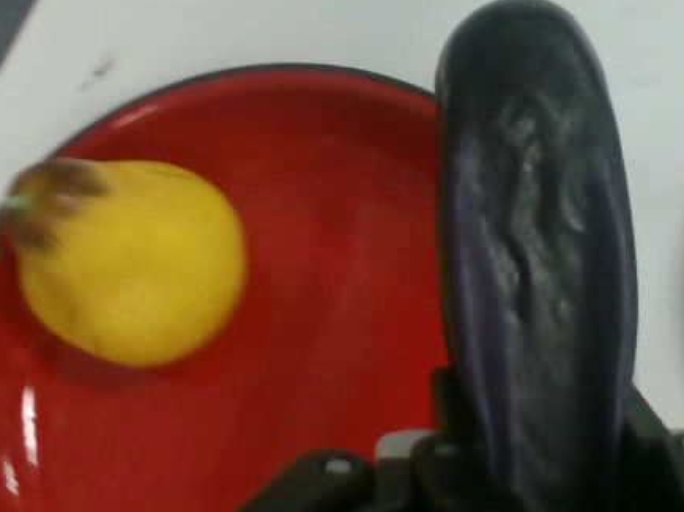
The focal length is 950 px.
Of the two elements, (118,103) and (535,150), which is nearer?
(535,150)

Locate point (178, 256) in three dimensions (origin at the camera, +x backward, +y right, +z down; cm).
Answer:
(-32.3, -5.5, 0.0)

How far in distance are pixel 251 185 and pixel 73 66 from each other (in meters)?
0.093

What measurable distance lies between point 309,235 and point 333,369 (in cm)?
5.2

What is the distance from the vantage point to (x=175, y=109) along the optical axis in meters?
0.368

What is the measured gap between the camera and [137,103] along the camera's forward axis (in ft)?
1.215

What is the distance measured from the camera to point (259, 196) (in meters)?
0.370

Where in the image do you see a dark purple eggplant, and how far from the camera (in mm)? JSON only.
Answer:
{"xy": [536, 262], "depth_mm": 148}

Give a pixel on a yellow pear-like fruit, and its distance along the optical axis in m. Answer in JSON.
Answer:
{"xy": [128, 262], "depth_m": 0.316}

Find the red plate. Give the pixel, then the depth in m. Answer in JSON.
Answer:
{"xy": [325, 391], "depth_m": 0.352}

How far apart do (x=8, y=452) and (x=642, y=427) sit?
275mm

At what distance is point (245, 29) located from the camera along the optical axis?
1.276ft

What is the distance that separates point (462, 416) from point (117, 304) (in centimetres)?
19.3

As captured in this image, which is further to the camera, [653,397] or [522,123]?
[653,397]

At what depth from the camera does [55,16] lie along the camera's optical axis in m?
0.402

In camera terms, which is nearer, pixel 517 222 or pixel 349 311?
pixel 517 222

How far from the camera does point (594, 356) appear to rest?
0.482ft

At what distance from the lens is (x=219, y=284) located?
0.334m

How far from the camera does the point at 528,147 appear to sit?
0.495 ft

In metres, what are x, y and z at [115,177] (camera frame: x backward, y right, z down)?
(-0.324, -0.076, -0.027)
